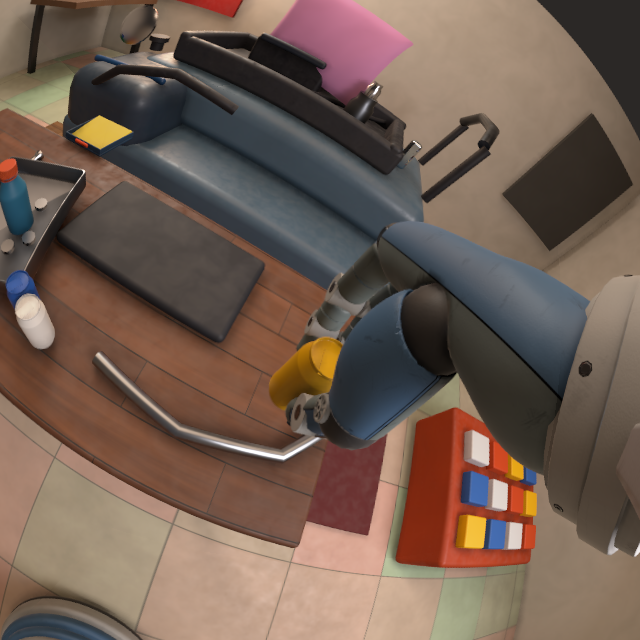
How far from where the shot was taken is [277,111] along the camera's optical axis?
1235 millimetres

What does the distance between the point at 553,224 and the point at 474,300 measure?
3.734 metres

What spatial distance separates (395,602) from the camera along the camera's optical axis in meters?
1.048

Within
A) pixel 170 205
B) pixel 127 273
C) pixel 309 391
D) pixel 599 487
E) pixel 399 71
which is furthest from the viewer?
pixel 399 71

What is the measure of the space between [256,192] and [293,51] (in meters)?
0.912

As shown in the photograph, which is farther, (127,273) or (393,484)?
(393,484)

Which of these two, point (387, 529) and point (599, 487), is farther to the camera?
point (387, 529)

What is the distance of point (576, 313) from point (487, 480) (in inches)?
63.79

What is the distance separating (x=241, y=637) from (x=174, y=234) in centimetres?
139.5

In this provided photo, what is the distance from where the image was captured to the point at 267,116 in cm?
121.4

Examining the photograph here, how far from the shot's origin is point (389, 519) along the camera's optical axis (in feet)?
4.255

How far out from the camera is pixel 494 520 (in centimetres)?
113.5

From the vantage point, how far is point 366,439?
147 millimetres

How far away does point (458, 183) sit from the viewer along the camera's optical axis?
109.60 inches

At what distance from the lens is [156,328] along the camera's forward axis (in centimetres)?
42.7

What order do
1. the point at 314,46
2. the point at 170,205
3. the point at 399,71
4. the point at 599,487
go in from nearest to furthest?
the point at 599,487, the point at 170,205, the point at 314,46, the point at 399,71

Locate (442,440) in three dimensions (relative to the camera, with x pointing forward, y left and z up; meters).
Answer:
(1.418, -0.632, -0.621)

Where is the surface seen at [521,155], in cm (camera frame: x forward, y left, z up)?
(231.7, -202.3, 165.2)

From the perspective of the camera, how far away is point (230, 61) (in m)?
1.079

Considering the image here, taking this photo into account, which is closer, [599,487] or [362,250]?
[599,487]

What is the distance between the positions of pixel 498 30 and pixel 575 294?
10.671 feet

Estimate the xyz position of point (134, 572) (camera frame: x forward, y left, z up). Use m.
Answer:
(0.681, 0.653, -0.890)

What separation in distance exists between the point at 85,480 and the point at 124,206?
0.961 meters
